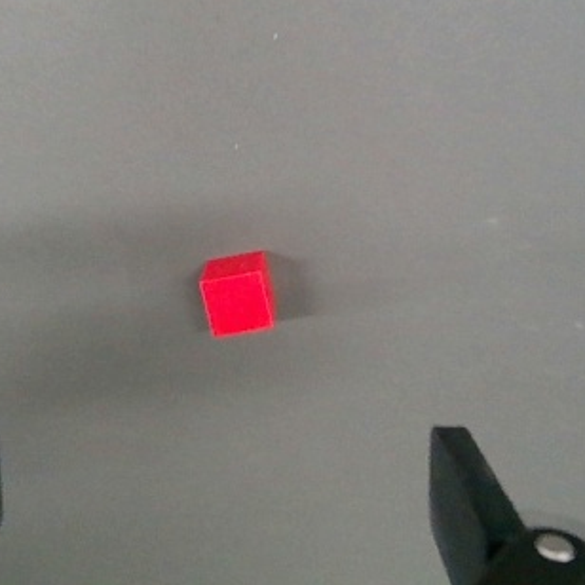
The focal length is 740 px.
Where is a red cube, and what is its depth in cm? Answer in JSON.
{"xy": [236, 285], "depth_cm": 39.9}
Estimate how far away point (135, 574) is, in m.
0.49
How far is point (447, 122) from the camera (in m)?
0.41
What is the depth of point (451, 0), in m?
0.39
